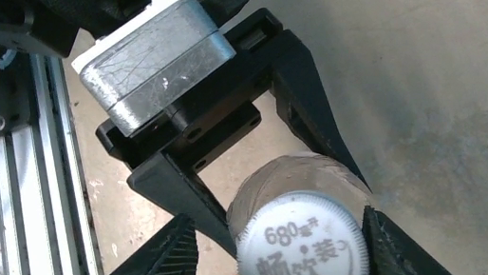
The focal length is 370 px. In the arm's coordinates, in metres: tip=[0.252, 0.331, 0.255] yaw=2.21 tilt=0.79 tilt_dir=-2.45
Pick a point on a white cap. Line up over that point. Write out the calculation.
White cap: at (303, 259)
Going straight down, the gripper lands at: (278, 231)
Error right in the picture ≈ 0.006 m
Error up in the picture ≈ -0.005 m
Picture right, in the arm's axes = (cos(yaw), sin(yaw)) = (cos(2.21), sin(2.21)) = (-0.597, 0.803)
Picture up, in the arm's axes = (-sin(yaw), cos(yaw)) = (-0.803, -0.597)
Move = error right · picture right + error up · picture up = 0.006 · (-0.597, 0.803) + (-0.005) · (-0.803, -0.597) = (0.000, 0.008) m
Target = tip + move = (0.252, 0.331) + (0.000, 0.008) = (0.252, 0.339) m
Length of the move = √(0.000² + 0.008²) = 0.008 m
Lined up before the move (within 0.02 m)? 0.008 < 0.02, so yes
